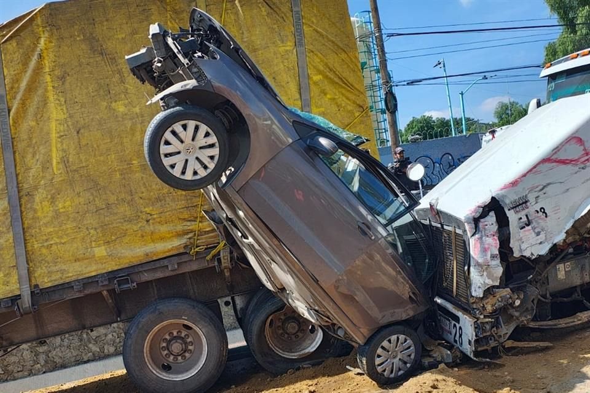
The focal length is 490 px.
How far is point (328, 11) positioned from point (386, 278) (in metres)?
3.07

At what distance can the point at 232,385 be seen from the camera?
16.6 ft

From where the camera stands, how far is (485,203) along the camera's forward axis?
12.7 feet

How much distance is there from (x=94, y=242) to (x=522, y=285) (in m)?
3.92

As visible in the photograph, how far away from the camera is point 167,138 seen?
11.0 ft

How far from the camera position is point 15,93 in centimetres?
466

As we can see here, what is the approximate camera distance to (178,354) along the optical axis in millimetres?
4824

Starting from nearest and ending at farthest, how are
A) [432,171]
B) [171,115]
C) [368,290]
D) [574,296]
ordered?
[171,115]
[368,290]
[574,296]
[432,171]

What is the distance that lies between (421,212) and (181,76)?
100 inches

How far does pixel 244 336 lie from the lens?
504 centimetres

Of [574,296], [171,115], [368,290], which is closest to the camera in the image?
[171,115]

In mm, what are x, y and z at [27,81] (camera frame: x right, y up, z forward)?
(-2543, 1092, 4664)

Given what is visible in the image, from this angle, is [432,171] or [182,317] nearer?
[182,317]

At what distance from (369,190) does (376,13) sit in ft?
28.8

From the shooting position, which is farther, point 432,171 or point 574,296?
point 432,171

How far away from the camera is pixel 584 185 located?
4.11 m

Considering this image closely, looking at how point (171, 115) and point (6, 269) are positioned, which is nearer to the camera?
point (171, 115)

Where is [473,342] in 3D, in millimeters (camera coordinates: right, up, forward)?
(1447, -1183, 3969)

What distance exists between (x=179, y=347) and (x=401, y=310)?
86.8 inches

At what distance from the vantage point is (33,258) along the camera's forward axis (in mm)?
4633

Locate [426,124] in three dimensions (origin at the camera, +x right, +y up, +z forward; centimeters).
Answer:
(1746, 949, 6488)

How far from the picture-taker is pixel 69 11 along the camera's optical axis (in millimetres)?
4773

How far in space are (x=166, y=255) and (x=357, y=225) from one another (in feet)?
6.82
